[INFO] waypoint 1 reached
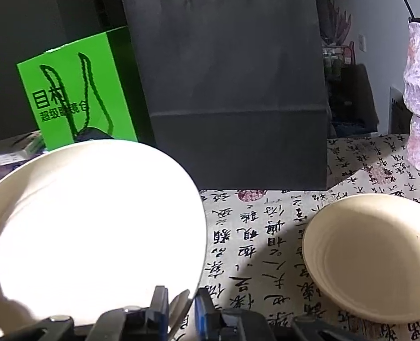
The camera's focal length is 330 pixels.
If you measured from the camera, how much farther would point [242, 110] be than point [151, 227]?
about 273 millimeters
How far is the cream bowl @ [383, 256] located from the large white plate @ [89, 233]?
about 330 millimeters
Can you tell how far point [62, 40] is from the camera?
about 2476 millimeters
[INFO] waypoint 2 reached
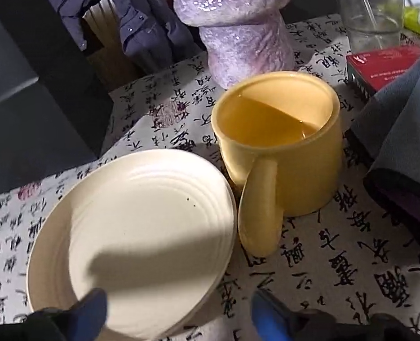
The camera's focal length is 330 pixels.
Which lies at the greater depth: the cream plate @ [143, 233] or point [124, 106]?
point [124, 106]
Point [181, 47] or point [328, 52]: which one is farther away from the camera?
point [181, 47]
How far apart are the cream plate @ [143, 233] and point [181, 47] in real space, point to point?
about 894 millimeters
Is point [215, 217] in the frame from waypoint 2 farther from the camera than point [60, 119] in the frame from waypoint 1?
no
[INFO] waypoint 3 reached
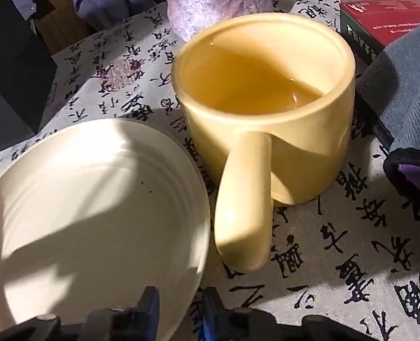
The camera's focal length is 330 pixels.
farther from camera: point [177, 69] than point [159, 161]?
no
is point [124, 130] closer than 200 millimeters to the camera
no
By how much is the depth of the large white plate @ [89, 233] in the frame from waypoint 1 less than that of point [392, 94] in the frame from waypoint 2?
57 millimeters
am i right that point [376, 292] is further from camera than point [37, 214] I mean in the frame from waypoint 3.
no
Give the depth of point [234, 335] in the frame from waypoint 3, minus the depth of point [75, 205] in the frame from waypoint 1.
-126 millimeters
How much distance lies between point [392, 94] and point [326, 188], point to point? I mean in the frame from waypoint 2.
about 108 millimeters
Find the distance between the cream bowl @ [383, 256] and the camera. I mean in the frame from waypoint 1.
about 354 millimeters
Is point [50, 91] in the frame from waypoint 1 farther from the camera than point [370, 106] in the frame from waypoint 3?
yes
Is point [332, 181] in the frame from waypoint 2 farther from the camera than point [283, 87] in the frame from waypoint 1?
no
